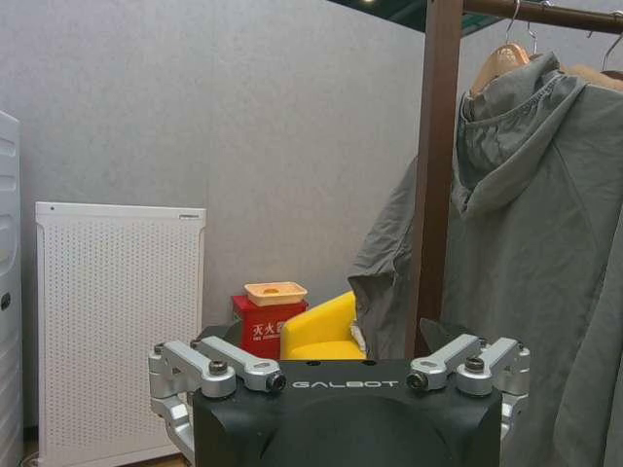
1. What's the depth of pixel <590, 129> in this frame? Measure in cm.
About 39.4 cm.
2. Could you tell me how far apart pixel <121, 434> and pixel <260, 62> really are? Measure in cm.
About 177.7 cm.
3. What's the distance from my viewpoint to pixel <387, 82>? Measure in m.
About 2.288 m.
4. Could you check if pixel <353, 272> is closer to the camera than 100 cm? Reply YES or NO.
YES.
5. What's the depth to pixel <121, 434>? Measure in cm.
About 147.2 cm.
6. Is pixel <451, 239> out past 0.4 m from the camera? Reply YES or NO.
YES.
